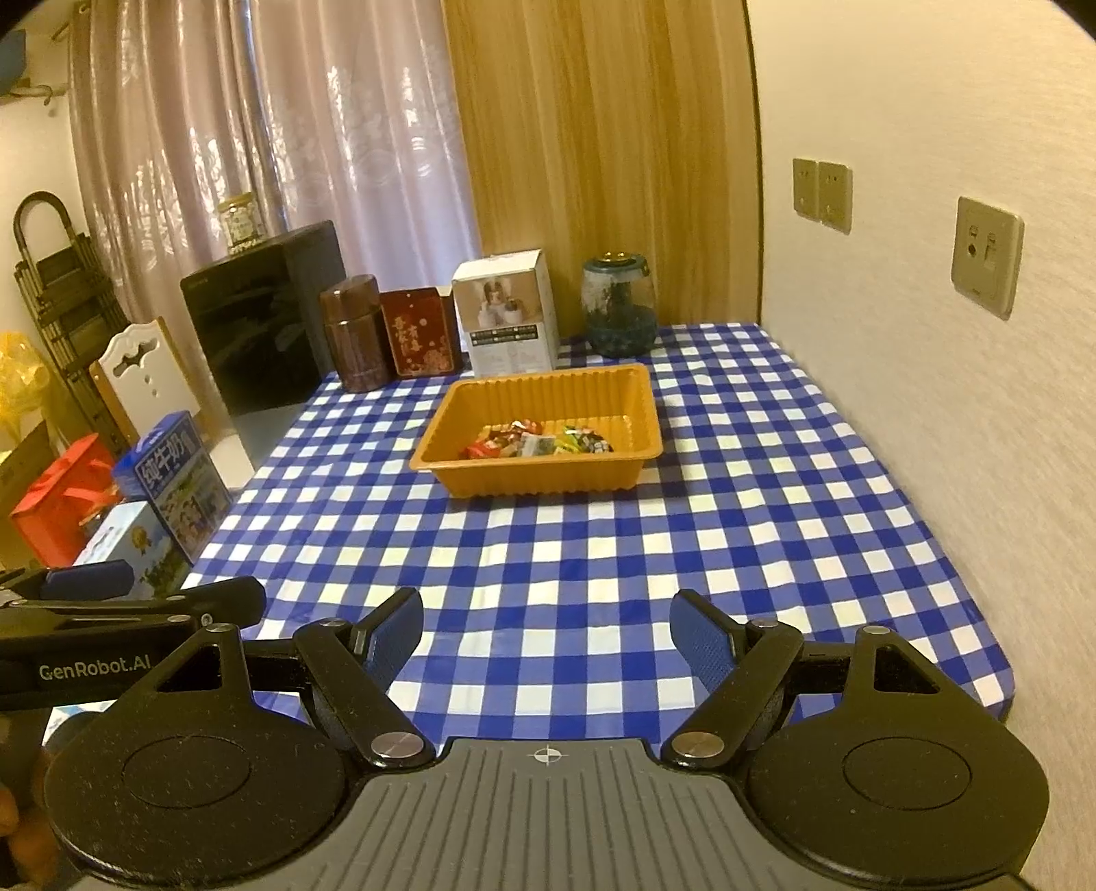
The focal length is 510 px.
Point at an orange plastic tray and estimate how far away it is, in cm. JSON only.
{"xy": [610, 400], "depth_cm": 69.7}
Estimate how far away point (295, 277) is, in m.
0.950
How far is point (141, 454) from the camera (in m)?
0.831
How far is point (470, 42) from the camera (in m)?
0.618
